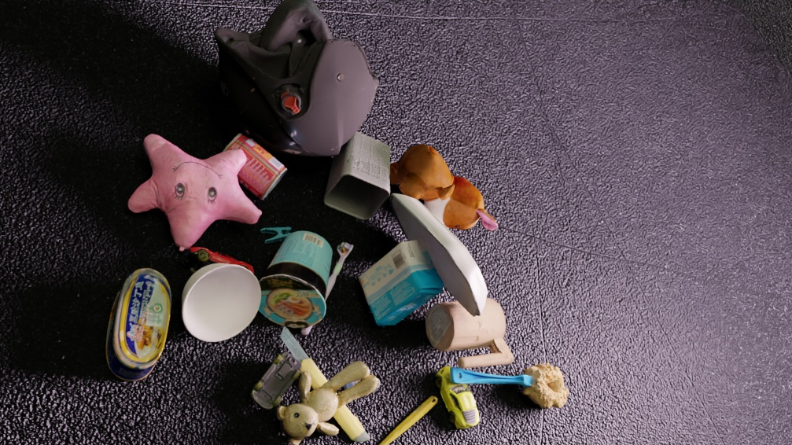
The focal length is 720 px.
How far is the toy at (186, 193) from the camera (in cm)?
107.3
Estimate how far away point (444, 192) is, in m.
1.209
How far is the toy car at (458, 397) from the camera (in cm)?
115.2
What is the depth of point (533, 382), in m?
1.170
